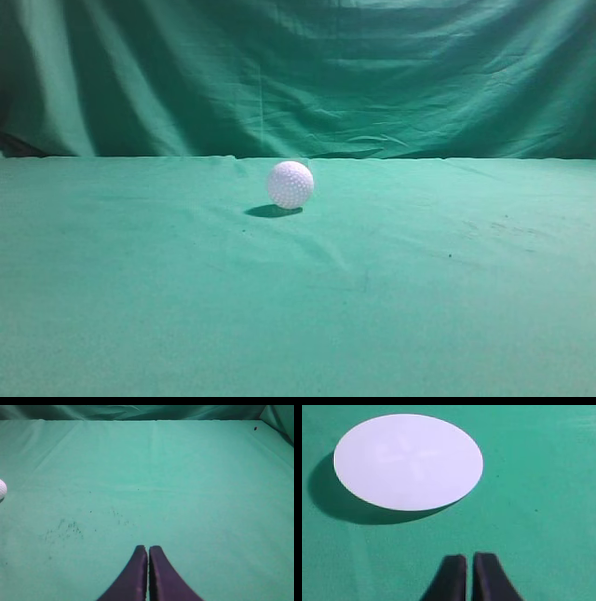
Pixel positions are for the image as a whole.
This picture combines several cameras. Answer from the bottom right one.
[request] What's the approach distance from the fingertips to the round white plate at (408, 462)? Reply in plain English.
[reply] In the pointing direction, the distance still to close between the jaws and the round white plate at (408, 462) is 22.3 centimeters.
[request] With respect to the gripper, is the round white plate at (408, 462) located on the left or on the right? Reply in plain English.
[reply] To bring the tool in line with the round white plate at (408, 462), nudge it left.
